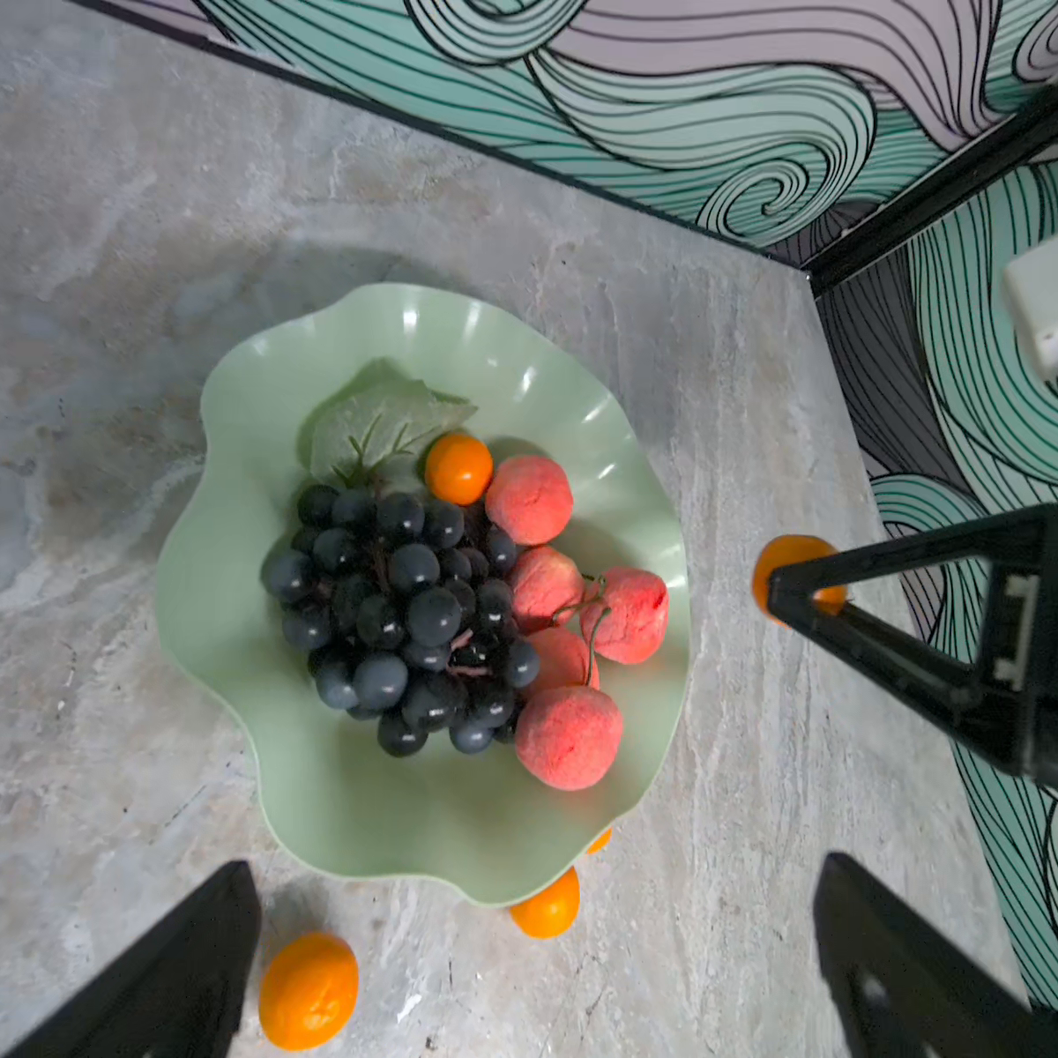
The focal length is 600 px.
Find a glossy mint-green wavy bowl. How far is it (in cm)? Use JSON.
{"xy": [449, 817], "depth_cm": 22.1}
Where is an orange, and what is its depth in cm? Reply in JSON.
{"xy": [308, 997], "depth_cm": 19.5}
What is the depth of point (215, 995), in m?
0.080
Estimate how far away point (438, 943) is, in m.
0.251
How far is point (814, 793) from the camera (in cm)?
41.7
